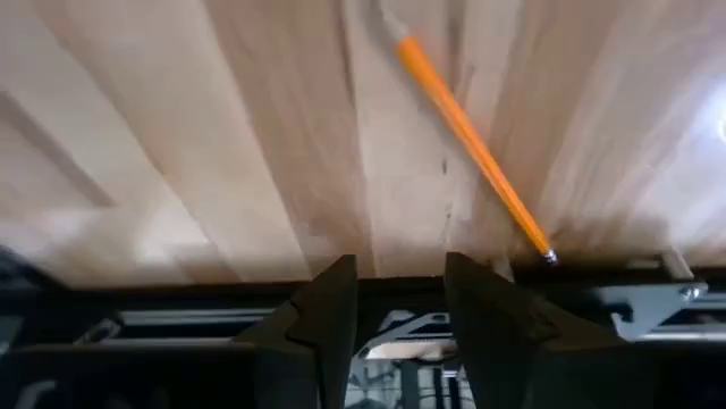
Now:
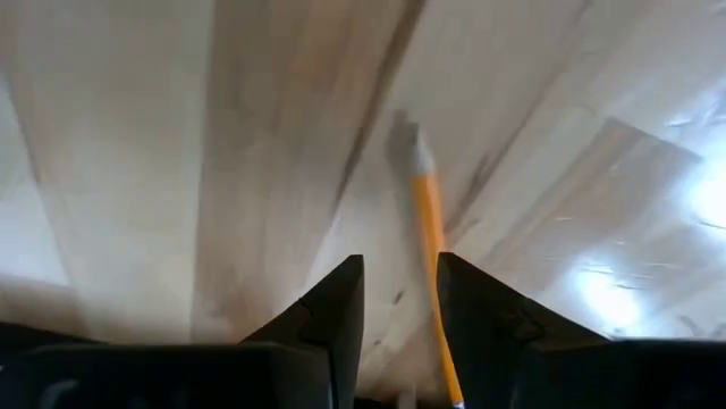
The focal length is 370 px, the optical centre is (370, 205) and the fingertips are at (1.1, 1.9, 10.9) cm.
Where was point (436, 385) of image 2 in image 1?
[522, 242]
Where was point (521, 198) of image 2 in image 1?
[502, 28]
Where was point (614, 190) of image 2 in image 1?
out of view
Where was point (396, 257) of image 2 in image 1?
[423, 130]
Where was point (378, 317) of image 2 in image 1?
[437, 192]
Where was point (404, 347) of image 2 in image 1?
[473, 213]
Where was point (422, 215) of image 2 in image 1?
[424, 82]
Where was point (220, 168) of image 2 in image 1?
[262, 114]
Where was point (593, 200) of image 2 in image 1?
out of view
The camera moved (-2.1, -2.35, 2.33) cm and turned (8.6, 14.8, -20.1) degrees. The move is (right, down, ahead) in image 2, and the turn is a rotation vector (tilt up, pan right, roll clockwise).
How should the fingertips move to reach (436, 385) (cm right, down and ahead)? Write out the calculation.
In image 1: (522, 242)
Lens distortion: small
With the camera's turn undone = (522, 242) rotated by (-8.6, -14.8, 20.1) degrees = (394, 327)
Disparity in y = 327 - 385 = -58 px
Pixels from centre = 327 - 205 = 122 px
Depth = (focal length * move down - pixels from centre * move ahead) / disparity = (370 * (-2.35) - 122 * 2.33) / (-58) = (-869.5 - 284.26) / (-58) = -1153.76 / (-58) = 19.9 cm
Right of the camera = (x - centre x) * depth / focal length = (436 - 370) * 19.9 / 370 = 3.5 cm
Down from the camera = (y - centre y) * depth / focal length = (385 - 205) * 19.9 / 370 = 9.7 cm
Offset = (right, down, depth) - fingertips = (3.5, 9.7, 19.9) - (1.1, 1.9, 10.9) = (2.4, 7.8, 9.0) cm
Between the fingers? no
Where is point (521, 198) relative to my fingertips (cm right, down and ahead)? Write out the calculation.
In image 1: (502, 28)
Lens distortion: small
With the camera's turn undone = (502, 28) rotated by (-8.6, -14.8, 20.1) degrees = (436, 134)
Disparity in x = 436 - 521 = -85 px
Pixels from centre = 436 - 370 = 66 px
Depth = (focal length * move right - pixels from centre * move ahead) / disparity = (370 * (-2.1) - 66 * 2.33) / (-85) = (-777 - 153.78) / (-85) = -930.78 / (-85) = 11.0 cm
Right of the camera = (x - centre x) * depth / focal length = (521 - 370) * 11.0 / 370 = 4.5 cm
Down from the camera = (y - centre y) * depth / focal length = (198 - 205) * 11.0 / 370 = -0.2 cm
Offset = (right, down, depth) - fingertips = (4.5, -0.2, 11.0) - (1.1, 1.9, 10.9) = (3.4, -2.1, 0.1) cm
Between the fingers? no
